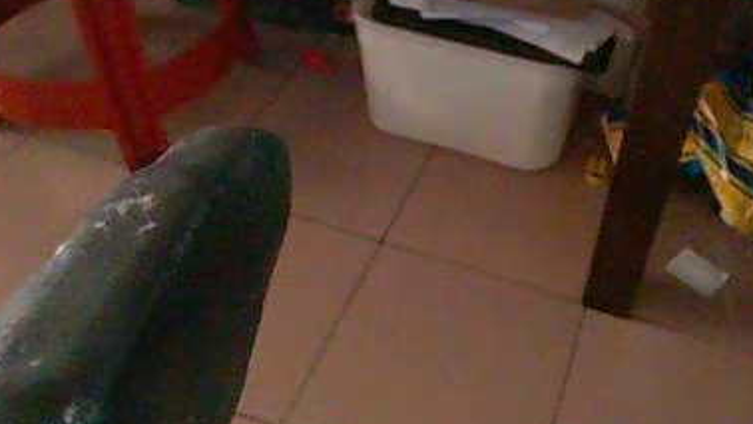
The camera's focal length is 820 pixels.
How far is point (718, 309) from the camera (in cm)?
99.3
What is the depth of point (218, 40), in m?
1.12
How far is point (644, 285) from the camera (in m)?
1.01
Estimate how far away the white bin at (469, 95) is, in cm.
110.3
